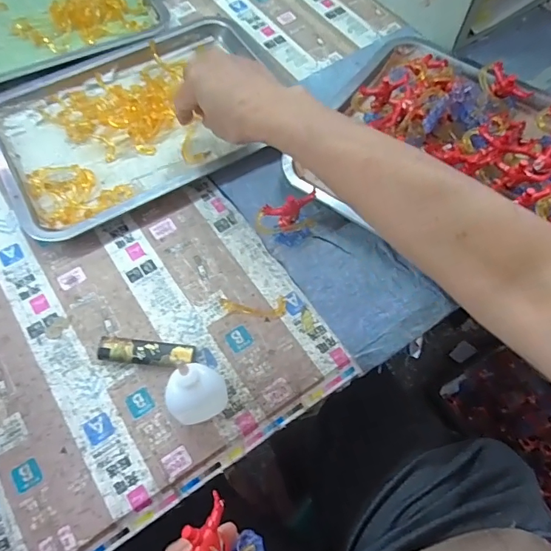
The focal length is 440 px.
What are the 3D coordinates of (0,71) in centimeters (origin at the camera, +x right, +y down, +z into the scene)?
(-31.5, -23.3, 49.9)

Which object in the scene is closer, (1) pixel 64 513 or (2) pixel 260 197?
(1) pixel 64 513

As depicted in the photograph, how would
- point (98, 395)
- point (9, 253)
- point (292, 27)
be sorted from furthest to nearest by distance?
point (292, 27), point (9, 253), point (98, 395)

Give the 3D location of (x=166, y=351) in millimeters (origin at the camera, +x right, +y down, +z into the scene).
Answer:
(-91, 63, 363)

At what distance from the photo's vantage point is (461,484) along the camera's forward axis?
447 mm

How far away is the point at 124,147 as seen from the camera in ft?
1.516

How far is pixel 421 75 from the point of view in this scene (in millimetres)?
489

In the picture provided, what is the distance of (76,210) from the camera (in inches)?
16.66

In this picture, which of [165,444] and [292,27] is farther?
[292,27]

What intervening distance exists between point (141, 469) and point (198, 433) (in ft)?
0.162

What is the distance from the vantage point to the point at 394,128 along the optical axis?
0.448 meters

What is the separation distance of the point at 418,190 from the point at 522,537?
34.9 centimetres

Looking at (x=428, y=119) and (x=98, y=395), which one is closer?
(x=98, y=395)

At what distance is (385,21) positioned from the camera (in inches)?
22.41

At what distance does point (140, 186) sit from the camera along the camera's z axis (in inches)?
17.66

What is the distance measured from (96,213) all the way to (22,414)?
18.3cm

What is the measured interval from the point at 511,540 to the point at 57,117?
2.026ft

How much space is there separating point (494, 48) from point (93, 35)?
0.480 meters

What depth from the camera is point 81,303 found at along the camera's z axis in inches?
15.32

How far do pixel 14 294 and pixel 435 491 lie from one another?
441 mm

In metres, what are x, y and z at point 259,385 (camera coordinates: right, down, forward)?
(-0.014, 0.091, 0.365)

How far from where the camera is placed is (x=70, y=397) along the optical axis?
1.155 ft

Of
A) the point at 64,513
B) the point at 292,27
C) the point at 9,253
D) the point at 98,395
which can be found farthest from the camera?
the point at 292,27
